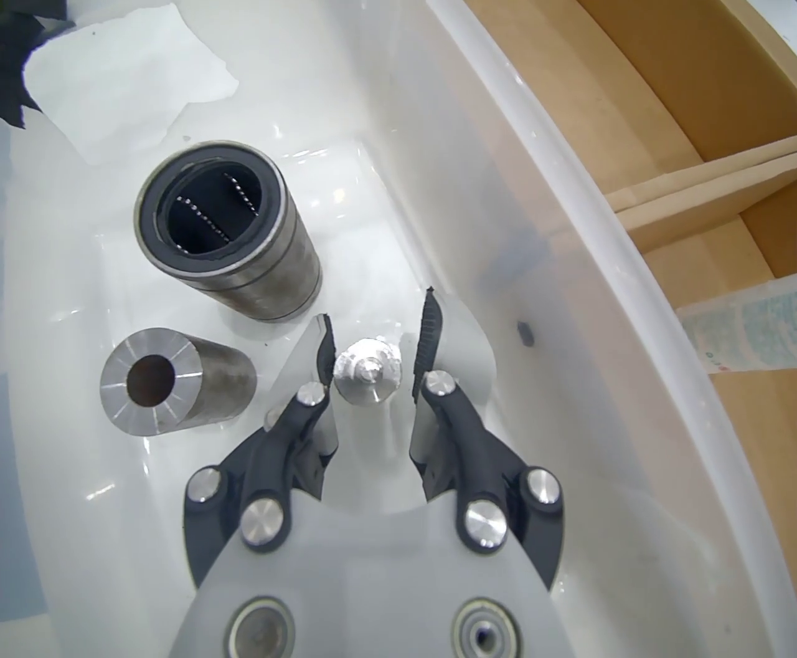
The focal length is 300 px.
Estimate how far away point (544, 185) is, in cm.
8.2
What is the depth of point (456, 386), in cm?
8.7
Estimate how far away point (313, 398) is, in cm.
8.5
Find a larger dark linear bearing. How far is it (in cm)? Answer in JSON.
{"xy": [216, 218], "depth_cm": 12.1}
